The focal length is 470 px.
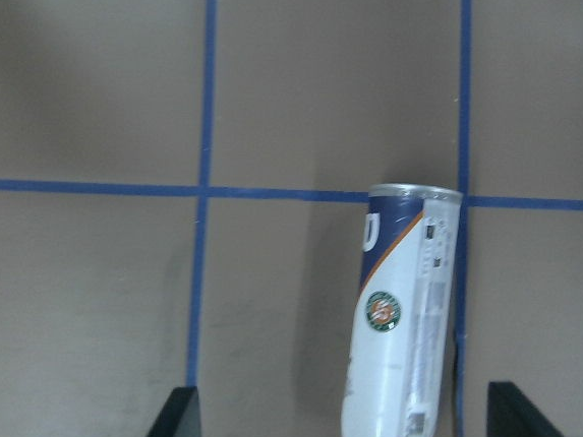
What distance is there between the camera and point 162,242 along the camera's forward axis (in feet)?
1.376

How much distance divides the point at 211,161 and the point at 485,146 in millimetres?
247

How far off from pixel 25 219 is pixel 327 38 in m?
0.313

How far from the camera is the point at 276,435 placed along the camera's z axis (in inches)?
16.09

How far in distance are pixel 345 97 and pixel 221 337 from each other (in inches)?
9.49

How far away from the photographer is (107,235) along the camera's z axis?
1.378ft

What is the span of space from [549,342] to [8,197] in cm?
49.6

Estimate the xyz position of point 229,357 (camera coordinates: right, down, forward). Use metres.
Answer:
(-0.054, 0.121, 0.413)

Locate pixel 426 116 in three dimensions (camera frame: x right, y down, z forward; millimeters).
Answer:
(122, -92, 424)

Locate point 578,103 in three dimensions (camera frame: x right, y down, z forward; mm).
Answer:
(262, -105, 424)

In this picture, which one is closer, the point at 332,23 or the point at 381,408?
the point at 381,408

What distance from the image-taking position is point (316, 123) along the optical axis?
42.4 centimetres

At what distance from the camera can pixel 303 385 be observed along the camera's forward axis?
1.349 ft

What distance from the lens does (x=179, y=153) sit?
0.424 m

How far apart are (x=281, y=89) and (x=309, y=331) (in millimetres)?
217

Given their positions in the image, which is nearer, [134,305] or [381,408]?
[381,408]

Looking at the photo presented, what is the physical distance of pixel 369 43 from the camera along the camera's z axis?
428 mm

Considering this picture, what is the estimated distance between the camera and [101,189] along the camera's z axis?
423 mm

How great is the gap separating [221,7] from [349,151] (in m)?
0.175

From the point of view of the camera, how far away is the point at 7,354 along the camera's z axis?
16.31 inches

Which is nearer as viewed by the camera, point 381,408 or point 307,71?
point 381,408
